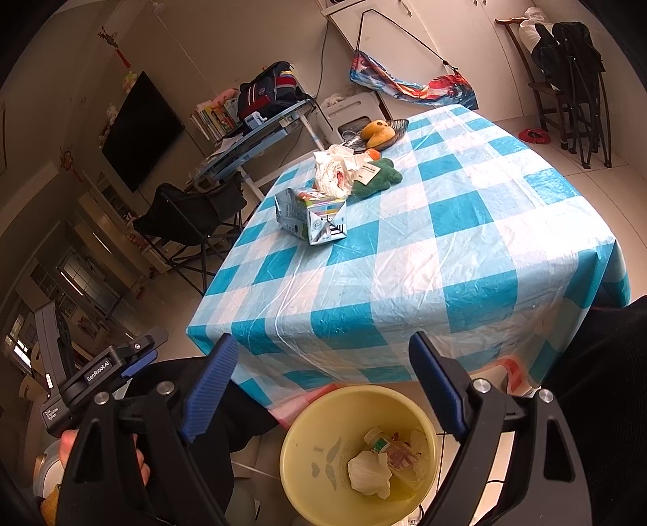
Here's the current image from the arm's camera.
How far into the scene is point 207,94, counting from the camera in inches? No need to be exact. roughly 52 inches
Say the depth of point 178,102. [inches] No need to be exact. roughly 53 inches
Depth-wise, which is further back, point 345,170 or point 442,279? point 345,170
Depth comparison between point 247,94 and point 504,360: which is farther? point 247,94
Give me the depth of point 392,433. [inches] No need to be exact. roughly 16 inches
